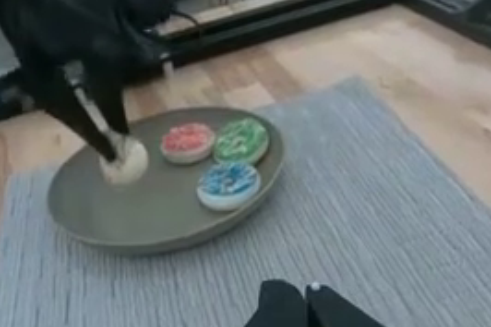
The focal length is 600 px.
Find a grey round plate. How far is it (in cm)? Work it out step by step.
Pixel: (143, 218)
Edges: (55, 220), (282, 144)
Apparent span = √((282 − 55)² + (220 − 144)²) = 239 px
Actual span ≈ 19.4 cm
Depth = focal length × actual span ÷ apparent span = 600 × 19.4 ÷ 239 = 48.7 cm
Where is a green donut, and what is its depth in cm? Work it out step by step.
Pixel: (240, 137)
Edges: (216, 141), (268, 141)
Apparent span = 268 − 216 = 52 px
Actual span ≈ 4.4 cm
Depth = focal length × actual span ÷ apparent span = 600 × 4.4 ÷ 52 = 50.8 cm
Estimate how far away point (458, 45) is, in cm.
63.4
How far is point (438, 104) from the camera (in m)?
0.542
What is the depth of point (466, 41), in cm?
63.5
